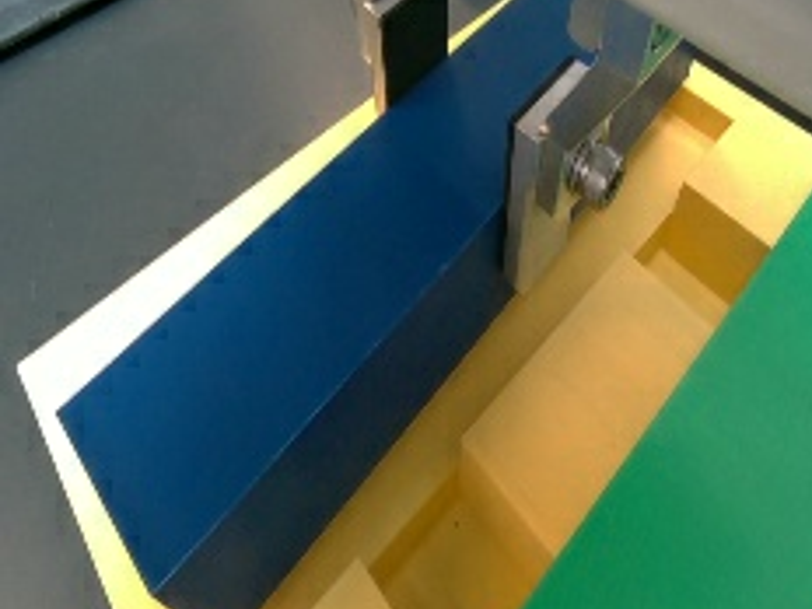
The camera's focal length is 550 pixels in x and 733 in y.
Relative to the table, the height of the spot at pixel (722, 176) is 5.2 cm.
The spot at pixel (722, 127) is 4.9 cm above the table.
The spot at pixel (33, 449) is 0.0 cm above the table.
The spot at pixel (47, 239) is 0.0 cm above the table.
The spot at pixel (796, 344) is 8.1 cm above the table.
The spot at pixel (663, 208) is 4.4 cm above the table.
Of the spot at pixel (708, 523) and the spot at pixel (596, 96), the spot at pixel (708, 523) is lower.
